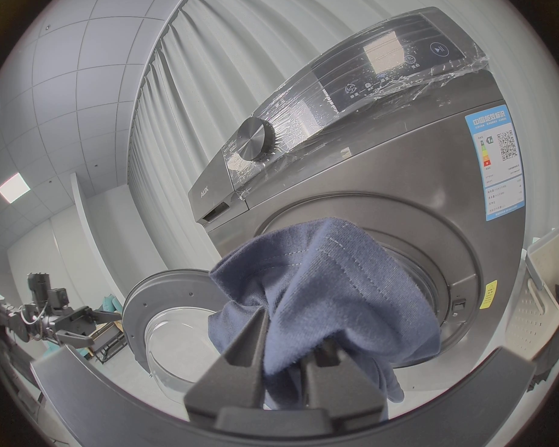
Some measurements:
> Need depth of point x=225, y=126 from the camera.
Approx. 83.7cm
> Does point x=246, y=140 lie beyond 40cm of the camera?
Nope
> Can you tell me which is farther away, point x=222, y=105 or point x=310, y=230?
Point x=222, y=105
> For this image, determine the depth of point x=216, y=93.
Approx. 77.7cm
